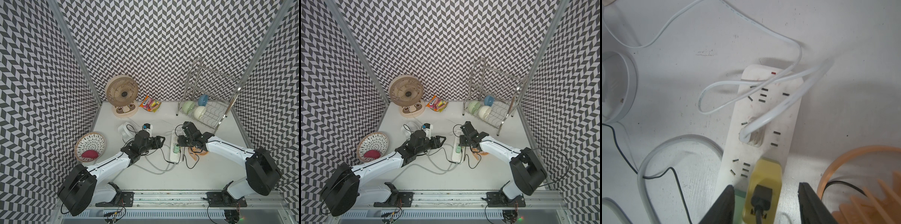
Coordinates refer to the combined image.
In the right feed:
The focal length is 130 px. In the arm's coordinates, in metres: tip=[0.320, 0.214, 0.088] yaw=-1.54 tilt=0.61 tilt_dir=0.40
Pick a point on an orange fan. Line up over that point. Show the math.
Orange fan: pixel (889, 196)
Going straight down, the gripper lands at: (770, 160)
Gap right in the image ≈ 0.123 m
Gap up in the image ≈ -0.023 m
Image right, in the arm's axes = (cos(yaw), sin(yaw)) = (cos(-1.54), sin(-1.54)) = (0.031, -1.000)
Image up, in the arm's axes = (-sin(yaw), cos(yaw)) = (1.000, 0.031)
Move = gap right × image right + gap up × image up = 0.123 × (0.031, -1.000) + (-0.023) × (1.000, 0.031) = (-0.019, -0.124) m
Target = tip + move = (0.320, 0.214) + (-0.019, -0.124) = (0.301, 0.090) m
Distance to move = √((-0.019)² + (-0.124)²) = 0.125 m
Already lined up (within 0.02 m)? 0.125 ≥ 0.02, so no
